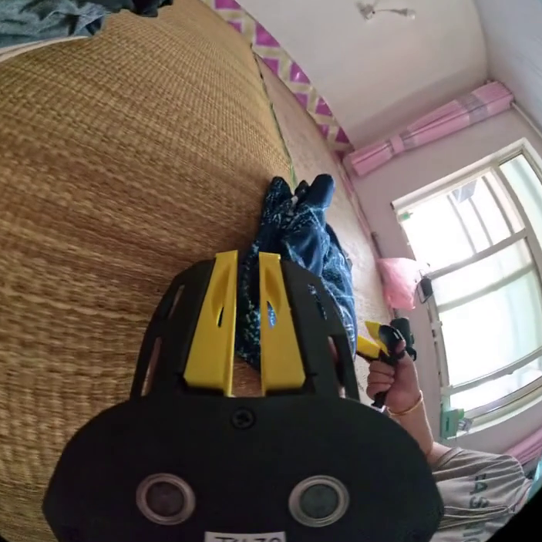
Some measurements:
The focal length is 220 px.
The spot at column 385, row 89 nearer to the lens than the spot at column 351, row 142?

Yes

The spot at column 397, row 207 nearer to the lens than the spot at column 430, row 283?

No

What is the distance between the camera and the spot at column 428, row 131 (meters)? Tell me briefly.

From the viewpoint of this photo, the spot at column 428, row 131 is 1.53 m away.

